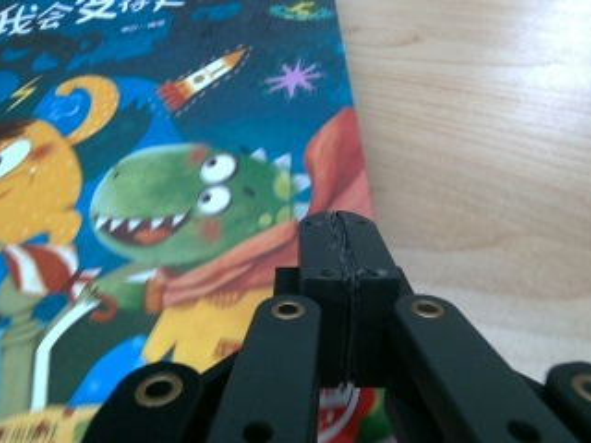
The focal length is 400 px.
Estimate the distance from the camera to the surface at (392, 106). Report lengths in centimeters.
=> 18.4
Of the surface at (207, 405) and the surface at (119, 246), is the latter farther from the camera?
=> Yes.
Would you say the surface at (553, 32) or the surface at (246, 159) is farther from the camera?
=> surface at (553, 32)
